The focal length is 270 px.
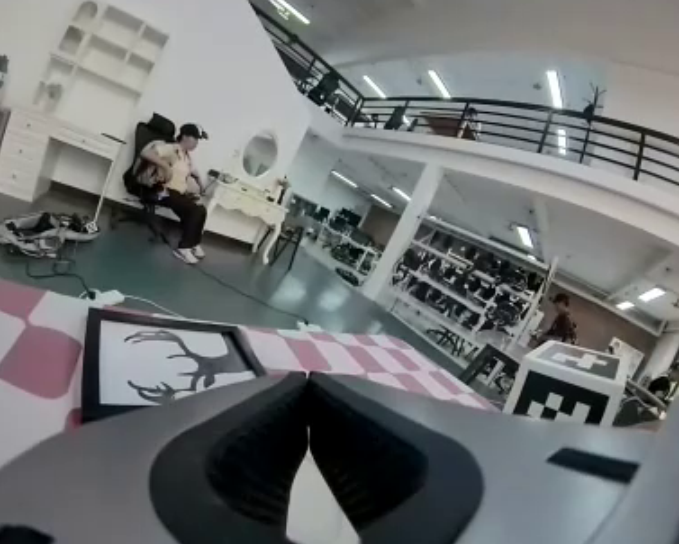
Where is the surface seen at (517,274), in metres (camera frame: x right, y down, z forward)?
(2.221, 0.073, 3.189)

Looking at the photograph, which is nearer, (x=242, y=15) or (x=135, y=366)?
(x=135, y=366)

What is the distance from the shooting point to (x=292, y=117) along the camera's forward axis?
299.0 centimetres

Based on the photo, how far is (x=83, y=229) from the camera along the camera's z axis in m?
1.358

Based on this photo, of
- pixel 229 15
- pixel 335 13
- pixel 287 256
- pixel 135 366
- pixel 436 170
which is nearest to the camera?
pixel 135 366

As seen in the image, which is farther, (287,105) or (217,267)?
(287,105)

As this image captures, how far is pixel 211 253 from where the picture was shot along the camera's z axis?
2.639 m

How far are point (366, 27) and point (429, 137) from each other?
3922 millimetres

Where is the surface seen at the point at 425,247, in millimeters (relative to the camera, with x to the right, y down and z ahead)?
(1242, -334, 3890)

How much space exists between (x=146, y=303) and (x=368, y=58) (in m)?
6.450

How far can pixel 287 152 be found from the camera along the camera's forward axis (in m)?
3.153

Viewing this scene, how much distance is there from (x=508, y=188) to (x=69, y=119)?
4992 millimetres

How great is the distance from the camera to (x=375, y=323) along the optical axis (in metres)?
3.385

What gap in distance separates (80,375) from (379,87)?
8.536 m

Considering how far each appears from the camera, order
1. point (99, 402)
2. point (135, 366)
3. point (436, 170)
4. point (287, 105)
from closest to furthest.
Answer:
point (99, 402)
point (135, 366)
point (287, 105)
point (436, 170)

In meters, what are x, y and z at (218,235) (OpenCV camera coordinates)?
(-1.509, -0.447, 3.199)

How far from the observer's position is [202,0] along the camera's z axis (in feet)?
5.595

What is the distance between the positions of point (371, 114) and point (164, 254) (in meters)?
5.053

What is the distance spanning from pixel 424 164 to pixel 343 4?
14.769ft

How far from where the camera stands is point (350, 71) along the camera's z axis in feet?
21.092

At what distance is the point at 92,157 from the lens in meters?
1.873

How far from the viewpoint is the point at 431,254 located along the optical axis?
156.24 inches

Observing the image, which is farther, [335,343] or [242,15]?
[242,15]
